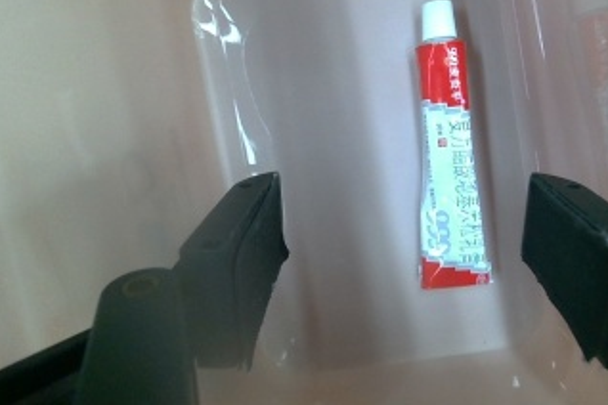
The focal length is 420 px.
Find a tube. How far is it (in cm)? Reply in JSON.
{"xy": [454, 159], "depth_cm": 18.6}
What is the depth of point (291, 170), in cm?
20.5
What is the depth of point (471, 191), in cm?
18.7
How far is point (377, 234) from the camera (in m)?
0.20
